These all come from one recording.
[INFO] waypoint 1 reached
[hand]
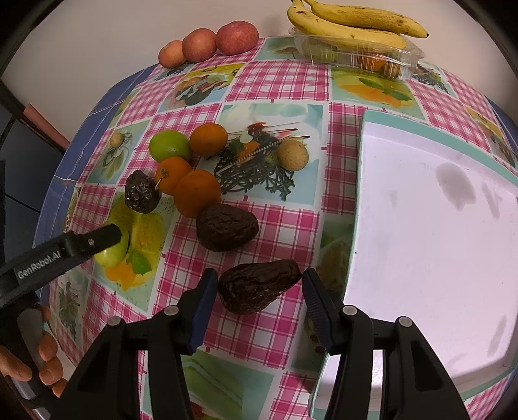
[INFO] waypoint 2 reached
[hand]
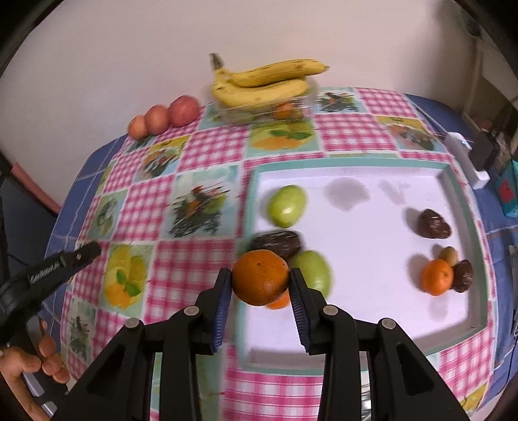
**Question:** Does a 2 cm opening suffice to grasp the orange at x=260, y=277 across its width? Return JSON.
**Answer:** {"estimate": false}

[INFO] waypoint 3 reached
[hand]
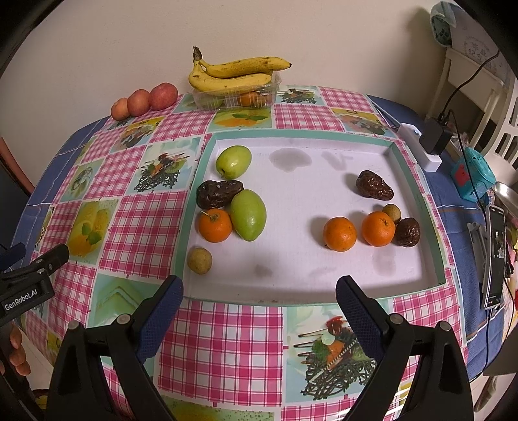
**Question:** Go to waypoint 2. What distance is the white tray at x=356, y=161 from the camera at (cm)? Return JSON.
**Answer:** {"estimate_cm": 22.1}

